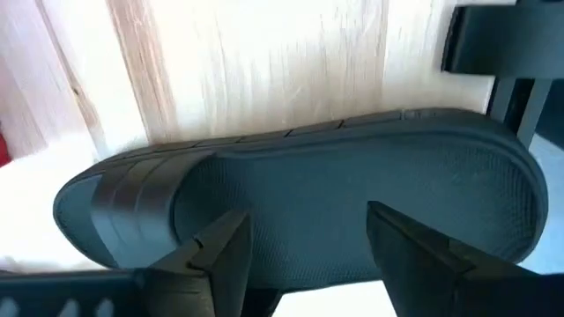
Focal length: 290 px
Say someone nudges the black slide straight toward the middle of the picture. Would it slide left or right? -> left
After mirroring the image left-to-right, on which side of the gripper, left or right, would the black slide sit? -> left
